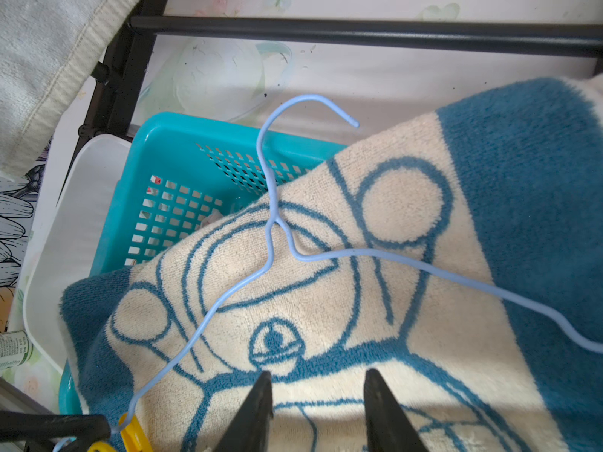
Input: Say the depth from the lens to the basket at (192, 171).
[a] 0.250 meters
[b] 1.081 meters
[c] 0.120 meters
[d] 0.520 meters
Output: a
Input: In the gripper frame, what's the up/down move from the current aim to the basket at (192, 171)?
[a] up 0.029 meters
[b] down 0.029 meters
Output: a
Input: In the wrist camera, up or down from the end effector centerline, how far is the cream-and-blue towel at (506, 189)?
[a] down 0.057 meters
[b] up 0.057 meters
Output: b
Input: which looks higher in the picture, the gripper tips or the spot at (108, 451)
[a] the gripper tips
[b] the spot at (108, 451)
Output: a
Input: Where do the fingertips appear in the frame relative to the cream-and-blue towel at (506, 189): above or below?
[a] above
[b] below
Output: b
